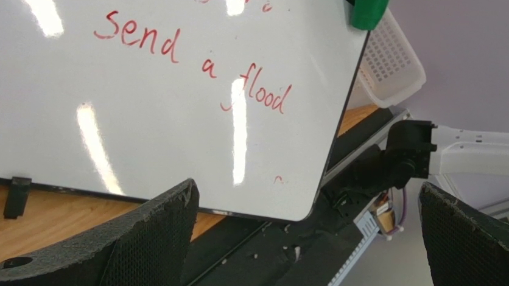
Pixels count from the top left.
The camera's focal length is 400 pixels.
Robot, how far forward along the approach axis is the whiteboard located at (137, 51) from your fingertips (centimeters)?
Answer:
~20.5cm
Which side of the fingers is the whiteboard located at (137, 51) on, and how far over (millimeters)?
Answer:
157mm left
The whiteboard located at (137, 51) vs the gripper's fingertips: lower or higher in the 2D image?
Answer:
higher
